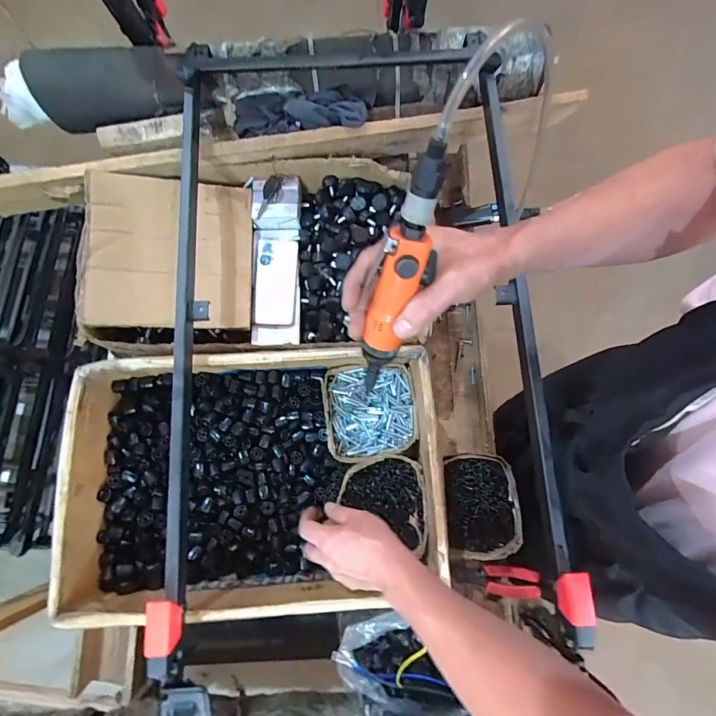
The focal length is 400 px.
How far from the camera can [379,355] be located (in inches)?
15.64

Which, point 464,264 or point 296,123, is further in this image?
point 296,123

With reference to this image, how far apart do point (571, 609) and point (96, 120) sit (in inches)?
42.43

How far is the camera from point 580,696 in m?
0.32

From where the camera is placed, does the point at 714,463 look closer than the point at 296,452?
Yes

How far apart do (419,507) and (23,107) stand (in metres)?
1.01

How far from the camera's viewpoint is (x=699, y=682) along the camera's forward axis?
0.66 m

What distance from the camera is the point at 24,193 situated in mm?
684

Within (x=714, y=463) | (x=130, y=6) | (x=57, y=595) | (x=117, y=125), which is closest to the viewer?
(x=714, y=463)

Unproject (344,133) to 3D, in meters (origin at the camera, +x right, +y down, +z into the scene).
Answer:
(-0.022, -0.380, 0.675)

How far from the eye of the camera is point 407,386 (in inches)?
26.68

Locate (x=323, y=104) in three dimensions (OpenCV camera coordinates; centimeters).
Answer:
(-6.0, -43.5, 68.2)

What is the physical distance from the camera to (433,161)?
28.0 centimetres

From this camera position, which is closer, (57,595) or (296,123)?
(57,595)

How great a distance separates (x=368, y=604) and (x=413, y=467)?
8.06 inches

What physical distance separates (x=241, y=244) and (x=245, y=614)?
564 mm

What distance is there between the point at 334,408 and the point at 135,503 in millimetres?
338

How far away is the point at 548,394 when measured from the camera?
2.026 feet

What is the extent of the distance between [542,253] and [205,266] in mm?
549

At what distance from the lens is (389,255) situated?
0.33 metres

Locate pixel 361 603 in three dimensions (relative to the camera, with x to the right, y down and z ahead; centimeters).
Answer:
(0.4, 31.8, 51.5)

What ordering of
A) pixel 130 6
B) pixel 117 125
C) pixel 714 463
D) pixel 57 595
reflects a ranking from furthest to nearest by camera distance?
pixel 117 125 > pixel 130 6 > pixel 57 595 > pixel 714 463

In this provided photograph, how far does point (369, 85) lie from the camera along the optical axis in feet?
2.28
